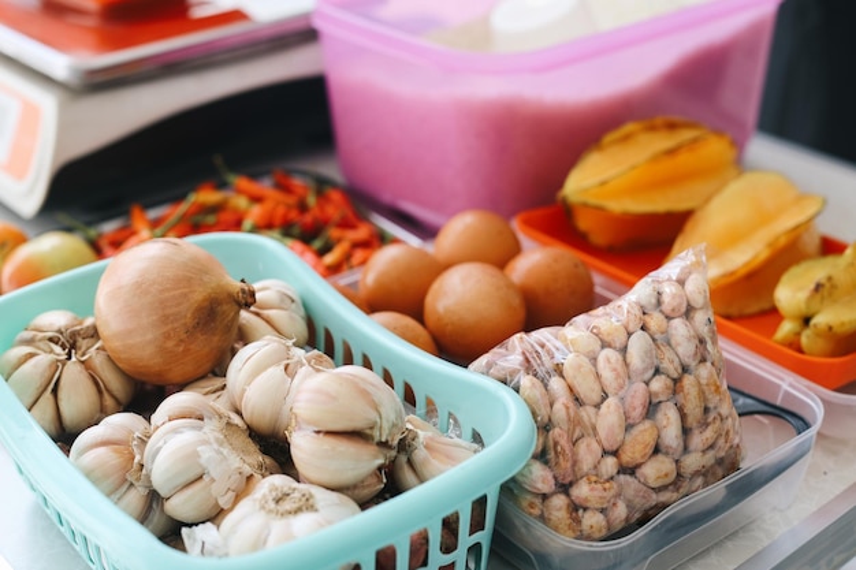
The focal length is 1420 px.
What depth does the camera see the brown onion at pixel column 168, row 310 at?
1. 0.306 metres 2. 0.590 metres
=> 2
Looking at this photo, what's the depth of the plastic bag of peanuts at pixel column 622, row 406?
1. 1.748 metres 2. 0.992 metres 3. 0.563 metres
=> 3
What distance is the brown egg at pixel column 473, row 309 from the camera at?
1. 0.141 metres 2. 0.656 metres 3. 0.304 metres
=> 2
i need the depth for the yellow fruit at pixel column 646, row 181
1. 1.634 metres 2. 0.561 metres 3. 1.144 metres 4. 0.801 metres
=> 4
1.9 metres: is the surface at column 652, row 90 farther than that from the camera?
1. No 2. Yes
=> 1
